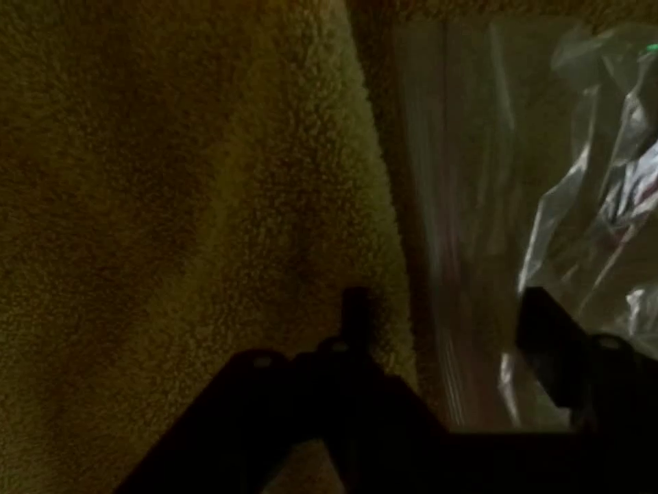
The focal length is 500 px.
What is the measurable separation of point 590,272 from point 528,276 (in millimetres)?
23

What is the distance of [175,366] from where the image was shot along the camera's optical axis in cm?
18.8

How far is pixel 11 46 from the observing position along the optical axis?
16.8cm

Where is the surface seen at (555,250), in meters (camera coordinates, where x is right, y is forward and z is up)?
(0.083, 0.180, -0.001)

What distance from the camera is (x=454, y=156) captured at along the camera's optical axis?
0.571 ft

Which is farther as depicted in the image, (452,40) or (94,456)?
(94,456)

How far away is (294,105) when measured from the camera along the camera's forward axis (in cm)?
14.7

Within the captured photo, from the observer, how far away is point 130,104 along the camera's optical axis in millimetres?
171

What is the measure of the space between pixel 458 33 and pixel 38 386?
19.8cm

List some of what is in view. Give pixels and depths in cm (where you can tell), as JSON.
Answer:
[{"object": "clear crinkled plastic bag", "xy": [570, 227]}, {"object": "tan plush towel", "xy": [131, 171], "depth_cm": 17.7}]

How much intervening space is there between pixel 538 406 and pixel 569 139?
0.322 feet

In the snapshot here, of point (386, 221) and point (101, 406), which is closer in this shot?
point (386, 221)

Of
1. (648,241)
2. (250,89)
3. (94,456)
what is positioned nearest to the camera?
(250,89)

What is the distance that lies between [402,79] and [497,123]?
36 mm

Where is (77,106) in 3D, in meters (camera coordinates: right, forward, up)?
(-0.084, 0.172, 0.047)

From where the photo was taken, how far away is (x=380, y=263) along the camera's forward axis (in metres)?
0.16

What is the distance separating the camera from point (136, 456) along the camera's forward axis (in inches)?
7.82

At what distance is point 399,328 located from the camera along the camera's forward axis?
0.16 m
